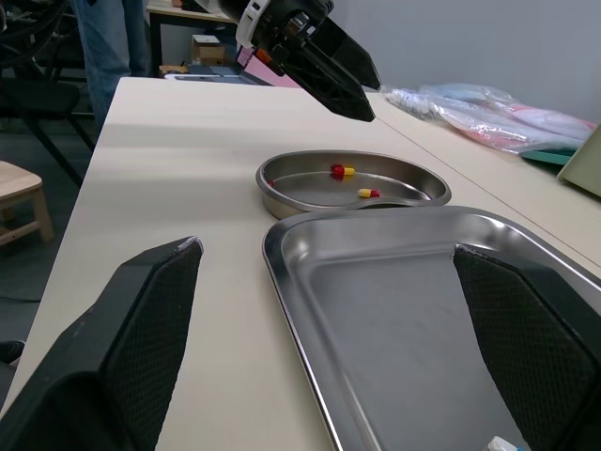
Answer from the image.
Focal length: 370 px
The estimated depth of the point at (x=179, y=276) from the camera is 8.4 centimetres.
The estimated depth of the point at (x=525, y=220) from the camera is 35.4 centimetres.
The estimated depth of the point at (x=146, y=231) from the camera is 26.4 centimetres.
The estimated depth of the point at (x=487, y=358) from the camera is 8.4 centimetres.
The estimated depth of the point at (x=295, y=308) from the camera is 17.9 centimetres.
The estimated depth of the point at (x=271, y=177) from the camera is 34.6 centimetres.
